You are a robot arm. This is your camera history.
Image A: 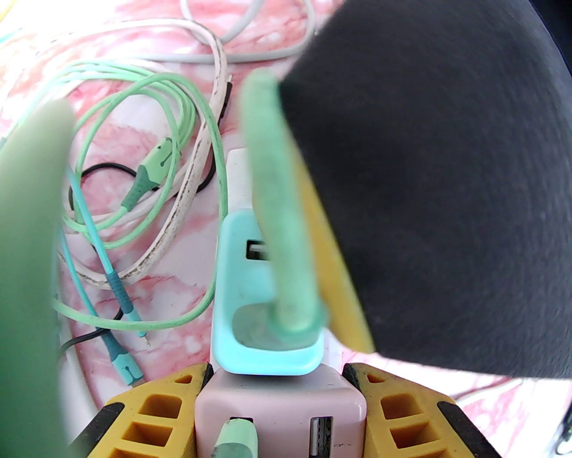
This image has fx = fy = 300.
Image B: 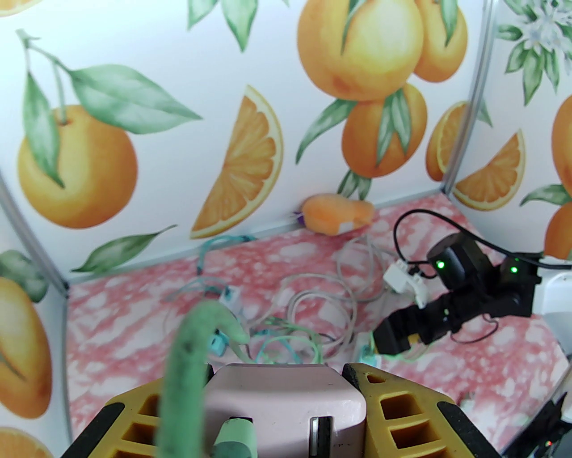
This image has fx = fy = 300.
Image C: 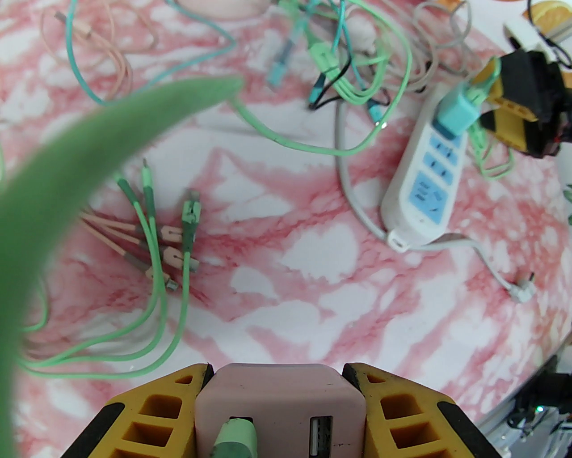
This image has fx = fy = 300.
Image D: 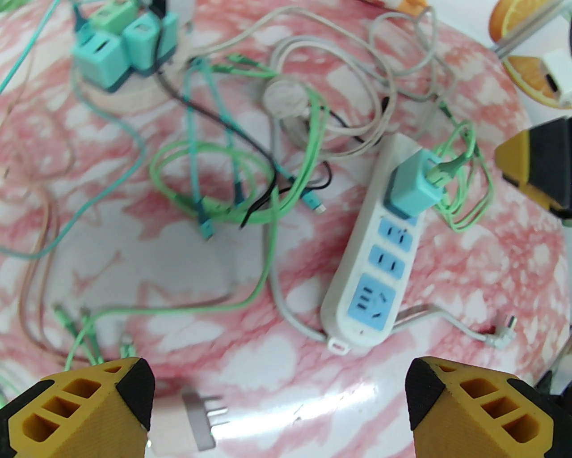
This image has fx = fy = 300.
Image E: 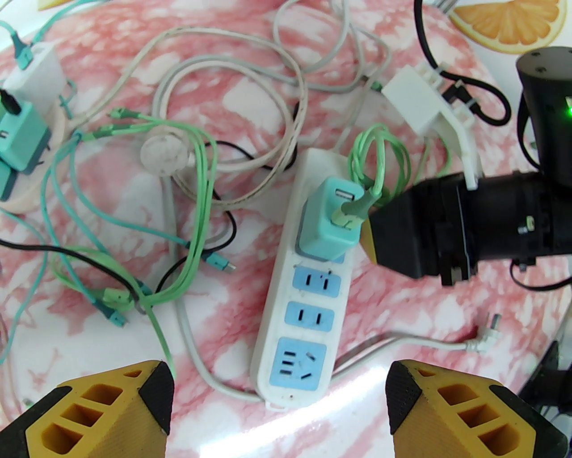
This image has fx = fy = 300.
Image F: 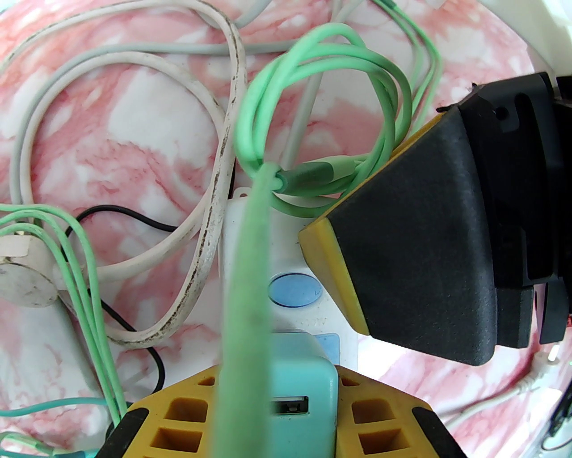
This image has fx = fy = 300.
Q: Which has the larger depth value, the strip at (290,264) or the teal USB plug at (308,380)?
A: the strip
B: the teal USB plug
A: A
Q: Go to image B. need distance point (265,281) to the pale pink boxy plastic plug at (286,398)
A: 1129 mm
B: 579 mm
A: B
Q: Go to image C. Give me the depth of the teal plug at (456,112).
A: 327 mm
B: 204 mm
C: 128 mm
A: B
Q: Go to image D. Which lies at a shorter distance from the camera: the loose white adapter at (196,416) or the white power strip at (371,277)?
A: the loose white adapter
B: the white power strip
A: A
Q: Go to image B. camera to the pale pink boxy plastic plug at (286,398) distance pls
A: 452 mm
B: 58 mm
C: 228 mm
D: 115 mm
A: B
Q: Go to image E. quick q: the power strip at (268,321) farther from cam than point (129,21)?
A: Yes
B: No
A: B
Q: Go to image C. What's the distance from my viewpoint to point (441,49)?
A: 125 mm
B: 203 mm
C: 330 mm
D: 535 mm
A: C
